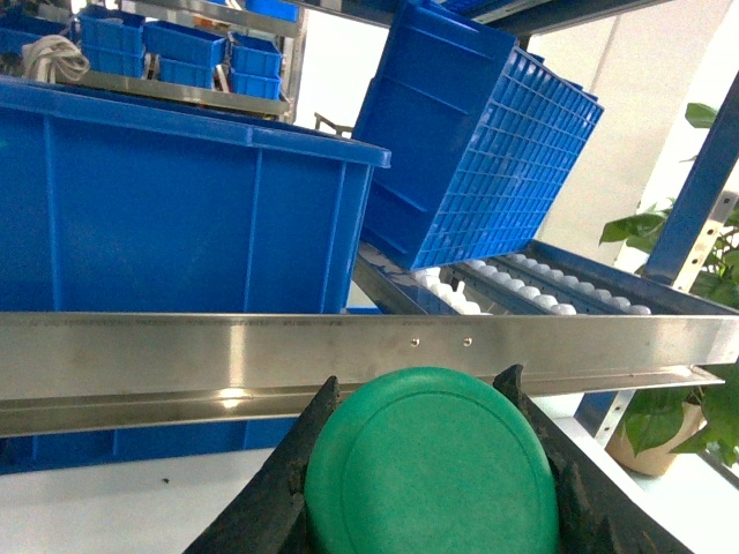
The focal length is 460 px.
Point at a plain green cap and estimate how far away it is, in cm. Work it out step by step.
Pixel: (427, 464)
Edges: (310, 461), (546, 461)
Size in pixels = 546 - 310 = 236 px
Actual size: about 3.5 cm
Distance from the camera = focal length * actual size / size in pixels = 460 * 3.5 / 236 = 6.8 cm
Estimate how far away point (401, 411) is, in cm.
7.1
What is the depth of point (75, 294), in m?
0.339
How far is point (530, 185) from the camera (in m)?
0.846
